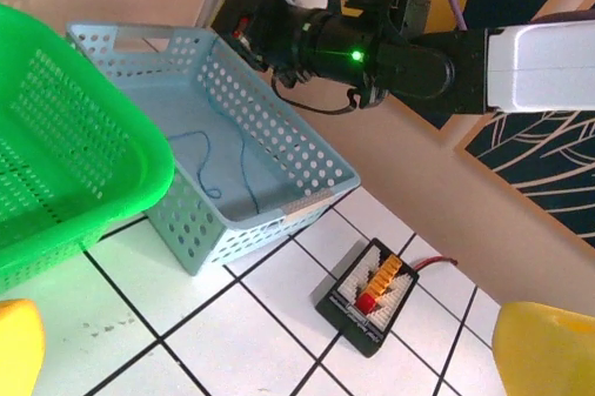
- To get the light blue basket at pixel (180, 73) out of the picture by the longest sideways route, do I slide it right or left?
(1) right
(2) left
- (1)
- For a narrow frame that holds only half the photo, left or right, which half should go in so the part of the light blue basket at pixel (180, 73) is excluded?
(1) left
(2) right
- (2)
